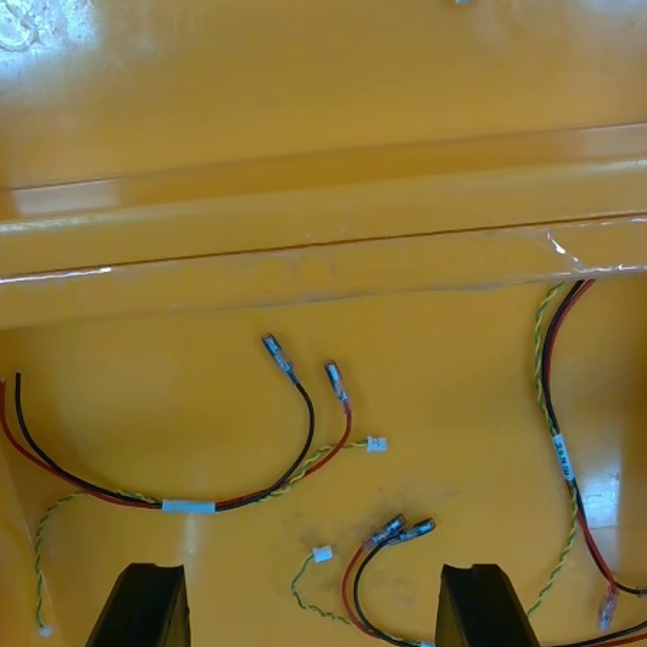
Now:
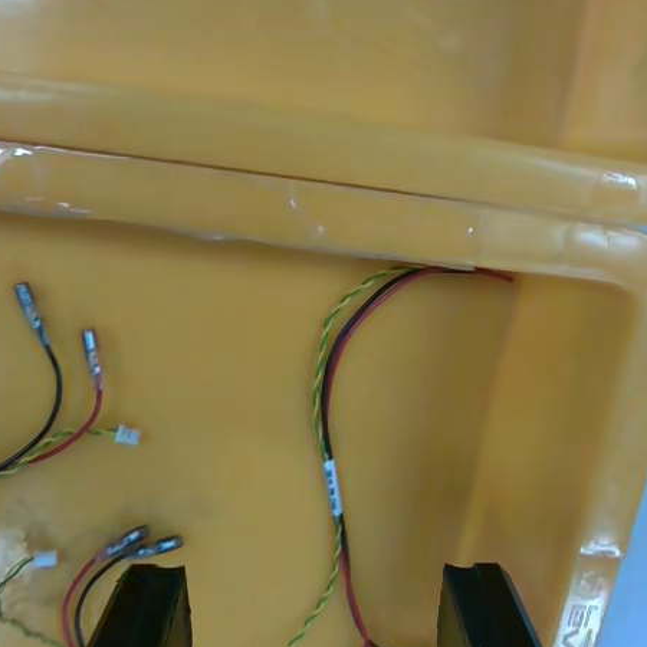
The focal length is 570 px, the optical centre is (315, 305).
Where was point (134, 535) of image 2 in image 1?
[395, 524]
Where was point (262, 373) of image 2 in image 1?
[486, 370]
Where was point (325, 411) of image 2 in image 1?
[547, 393]
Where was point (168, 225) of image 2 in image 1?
[444, 287]
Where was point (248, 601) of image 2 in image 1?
[498, 563]
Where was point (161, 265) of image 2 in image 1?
[383, 295]
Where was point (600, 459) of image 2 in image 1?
out of view
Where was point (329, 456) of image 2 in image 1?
[557, 431]
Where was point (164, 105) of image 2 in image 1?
[426, 188]
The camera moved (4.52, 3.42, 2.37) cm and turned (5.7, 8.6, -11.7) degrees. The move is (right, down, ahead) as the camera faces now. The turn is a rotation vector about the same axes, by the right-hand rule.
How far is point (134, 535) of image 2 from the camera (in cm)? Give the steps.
Same point in image 1: (395, 524)
Lens distortion: small
Without the rotation = (395, 524) rotated by (-5.7, -8.6, 11.7) degrees = (257, 594)
Shift in x = 257 - 134 = 123 px
Pixels from centre = 257 - 315 = -58 px
Depth = (focal length × move right - pixels from centre × move ahead) / shift = (570 × 4.52 - (-58) × 2.37) / 123 = (2576.4 - (-137.46)) / 123 = 2713.86 / 123 = 22.1 cm
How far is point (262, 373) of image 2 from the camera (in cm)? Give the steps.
Same point in image 1: (486, 370)
Lens distortion: small
Without the rotation = (486, 370) rotated by (-5.7, -8.6, 11.7) degrees = (377, 450)
Shift in x = 377 - 262 = 115 px
Pixels from centre = 377 - 315 = 62 px
Depth = (focal length × move right - pixels from centre × move ahead) / shift = (570 × 4.52 - 62 × 2.37) / 115 = (2576.4 - 146.94) / 115 = 2429.46 / 115 = 21.1 cm
